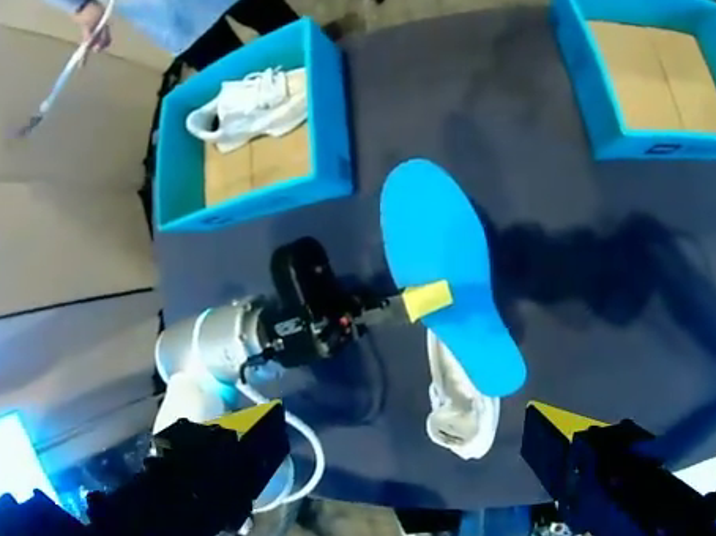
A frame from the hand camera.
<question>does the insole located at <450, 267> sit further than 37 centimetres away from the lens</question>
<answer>no</answer>
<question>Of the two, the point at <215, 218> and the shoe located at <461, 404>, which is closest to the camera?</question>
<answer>shoe located at <461, 404></answer>
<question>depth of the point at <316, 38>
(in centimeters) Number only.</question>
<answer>45.4</answer>
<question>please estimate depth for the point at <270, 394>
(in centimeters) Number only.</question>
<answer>66.4</answer>
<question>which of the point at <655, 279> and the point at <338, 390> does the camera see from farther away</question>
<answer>point at <338, 390></answer>
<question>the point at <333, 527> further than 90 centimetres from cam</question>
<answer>yes</answer>
